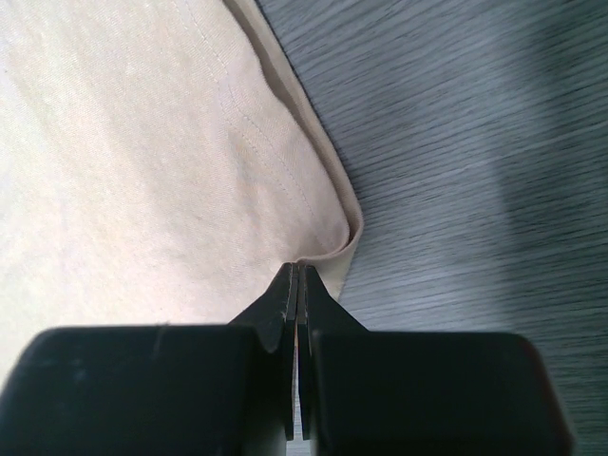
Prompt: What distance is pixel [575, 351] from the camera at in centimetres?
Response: Approximately 14.5 centimeters.

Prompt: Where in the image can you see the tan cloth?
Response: [142, 190]

